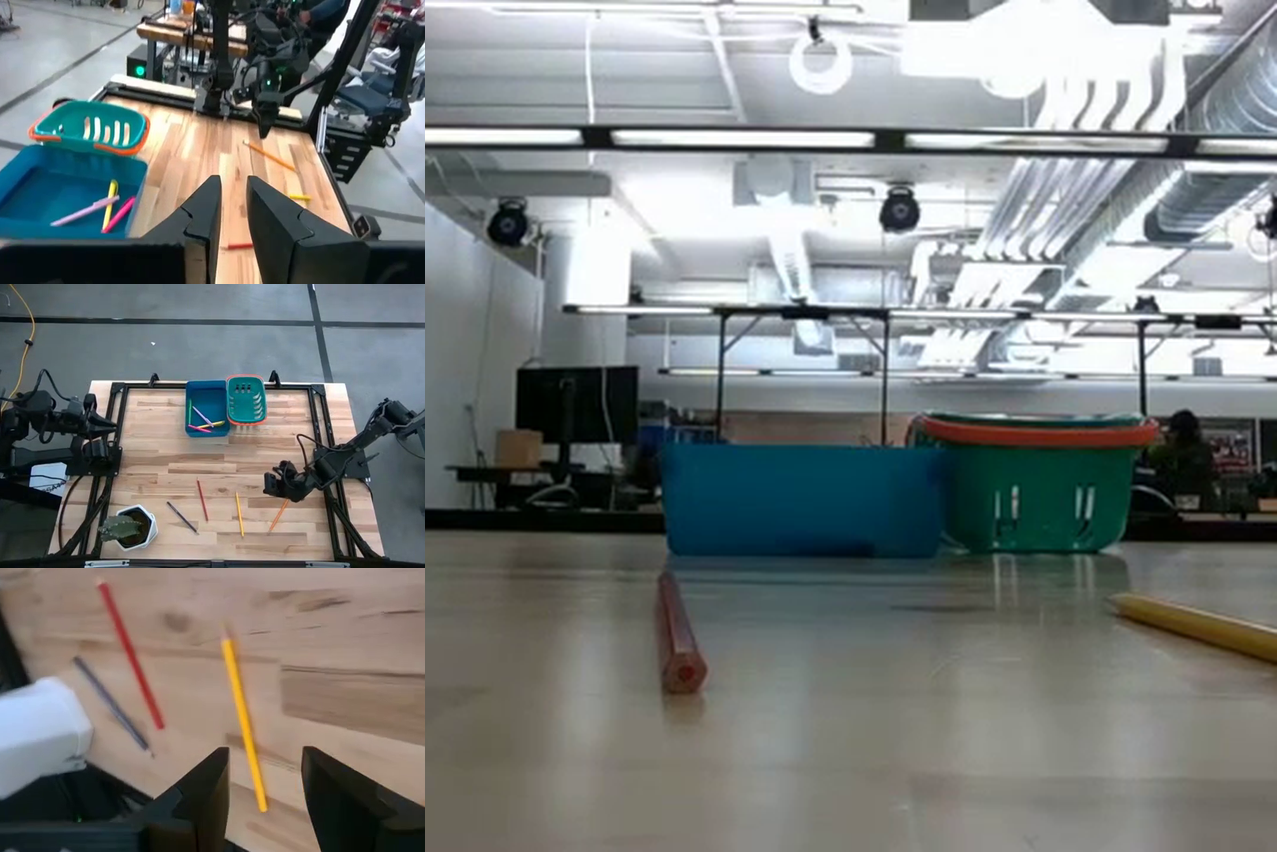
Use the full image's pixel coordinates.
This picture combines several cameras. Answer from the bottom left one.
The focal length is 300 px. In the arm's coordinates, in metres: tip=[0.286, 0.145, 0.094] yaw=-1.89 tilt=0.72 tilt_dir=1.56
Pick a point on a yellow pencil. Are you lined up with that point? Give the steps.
Yellow pencil: pixel (242, 713)
Spot straight below the gripper: (371, 668)
Offset right in the image ≈ -0.088 m
Offset up in the image ≈ -0.063 m
Image right, in the arm's axes = (cos(yaw), sin(yaw)) = (cos(-1.89), sin(-1.89)) = (-0.314, -0.949)
Image up, in the arm's axes = (-sin(yaw), cos(yaw)) = (0.949, -0.314)
Move = offset right × image right + offset up × image up = -0.088 × (-0.314, -0.949) + (-0.063) × (0.949, -0.314) = (-0.032, 0.103) m
Target = tip + move = (0.286, 0.145) + (-0.032, 0.103) = (0.254, 0.248) m
Length of the move = √((-0.032)² + 0.103²) = 0.108 m
Lined up (within 0.02 m)? 0.108 ≥ 0.02, so no
